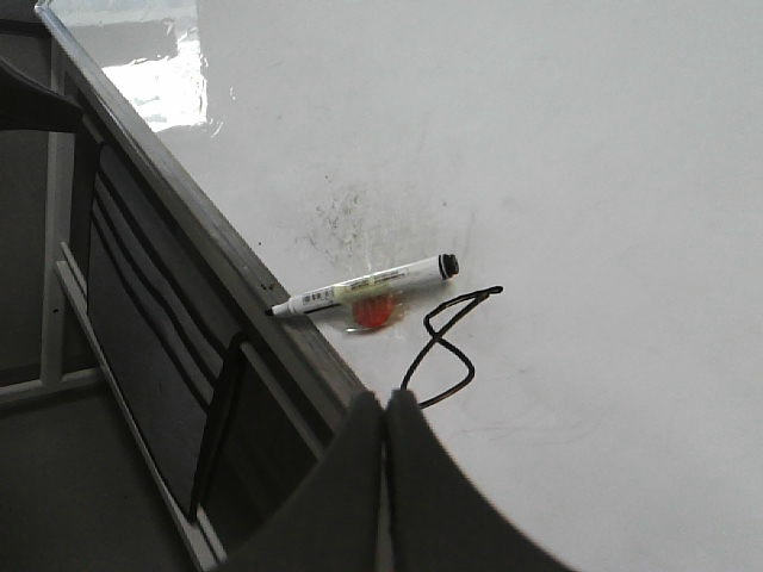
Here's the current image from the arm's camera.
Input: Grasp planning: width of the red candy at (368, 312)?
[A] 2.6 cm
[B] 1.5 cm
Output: [A]
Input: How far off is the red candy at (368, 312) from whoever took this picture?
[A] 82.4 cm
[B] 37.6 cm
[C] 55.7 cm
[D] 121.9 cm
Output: [B]
